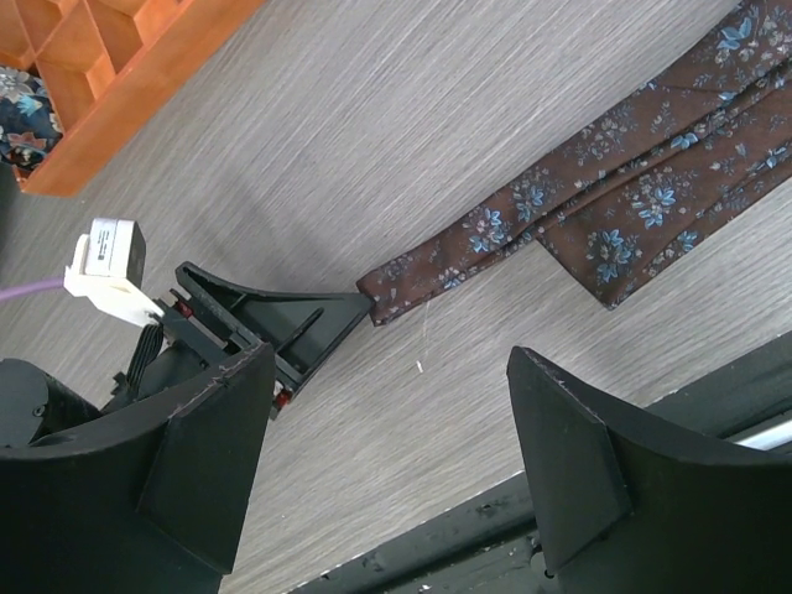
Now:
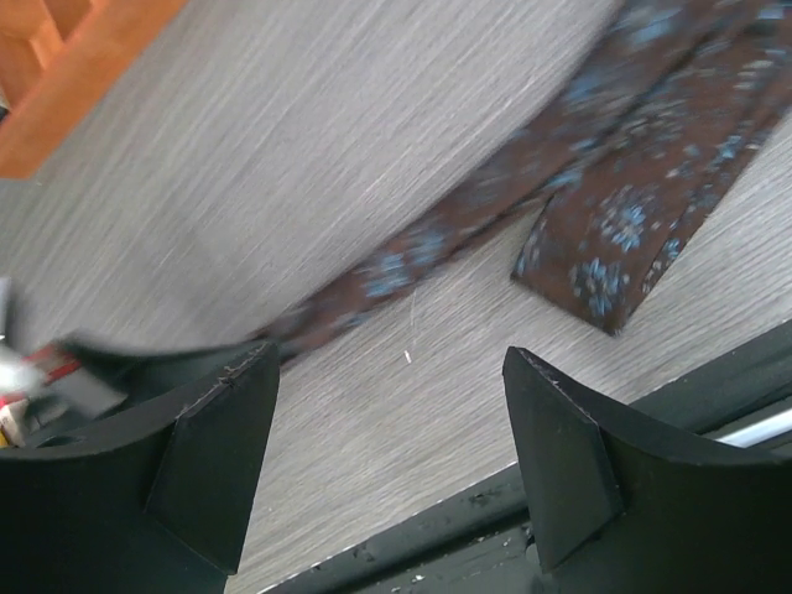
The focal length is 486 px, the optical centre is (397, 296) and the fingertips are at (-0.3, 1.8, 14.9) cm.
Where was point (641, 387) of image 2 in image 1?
[643, 399]
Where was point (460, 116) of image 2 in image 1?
[473, 142]
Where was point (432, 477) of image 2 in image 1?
[440, 485]
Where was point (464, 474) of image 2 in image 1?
[471, 483]
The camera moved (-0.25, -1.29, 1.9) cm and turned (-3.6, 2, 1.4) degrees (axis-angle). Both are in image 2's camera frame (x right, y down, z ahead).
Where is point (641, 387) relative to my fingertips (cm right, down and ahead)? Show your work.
Same point in image 1: (643, 399)
Lens distortion: small
Corrected for the turn = (643, 399) rotated by (3.6, -2, -1.4) degrees = (622, 360)
Shift in y = 360 - 387 = -27 px
Pixels from centre = 360 - 296 = 64 px
Depth = (focal length * move down - pixels from centre * move ahead) / shift = (486 * (-1.29) - 64 * 1.9) / (-27) = (-626.94 - 121.6) / (-27) = -748.54 / (-27) = 27.7 cm
Right of the camera = (x - centre x) * depth / focal length = (641 - 397) * 27.7 / 486 = 13.9 cm
Down from the camera = (y - centre y) * depth / focal length = (387 - 296) * 27.7 / 486 = 5.2 cm
From the fingertips = (right, down, depth) - fingertips = (13.9, 5.2, 27.7) - (-0.3, 1.8, 14.9) = (14.2, 3.4, 12.8) cm
Is that point where the fingertips would close? no
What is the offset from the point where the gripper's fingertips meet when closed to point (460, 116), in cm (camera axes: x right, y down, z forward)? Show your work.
Same point in image 1: (473, 142)
Lens distortion: small
Corrected for the turn = (473, 142) rotated by (3.6, -2, -1.4) degrees = (453, 107)
Shift in y = 107 - 116 = -9 px, too small to triangulate
Estimated depth ≈ 29.1 cm
Right of the camera = (x - centre x) * depth / focal length = (460 - 397) * 29.1 / 486 = 3.8 cm
Down from the camera = (y - centre y) * depth / focal length = (116 - 296) * 29.1 / 486 = -10.8 cm
From the fingertips = (right, down, depth) - fingertips = (3.8, -10.8, 29.1) - (-0.3, 1.8, 14.9) = (4.1, -12.6, 14.2) cm
Is that point where the fingertips would close? no
